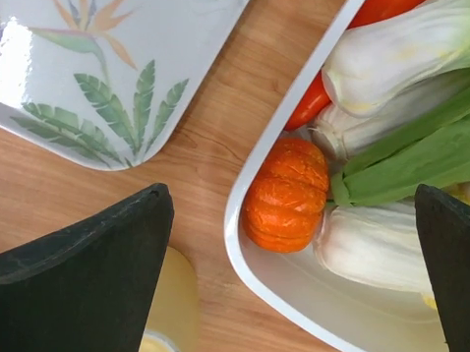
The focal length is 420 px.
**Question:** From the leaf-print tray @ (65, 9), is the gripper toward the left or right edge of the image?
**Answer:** Right

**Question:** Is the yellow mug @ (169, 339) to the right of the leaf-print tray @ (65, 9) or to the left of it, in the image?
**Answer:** Right

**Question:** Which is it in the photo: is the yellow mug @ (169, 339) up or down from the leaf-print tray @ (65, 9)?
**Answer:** Down

